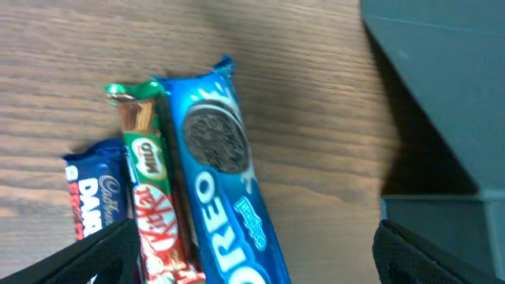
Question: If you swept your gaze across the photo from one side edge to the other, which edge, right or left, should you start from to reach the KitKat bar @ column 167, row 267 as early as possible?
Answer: left

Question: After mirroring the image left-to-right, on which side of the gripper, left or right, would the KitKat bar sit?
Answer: right

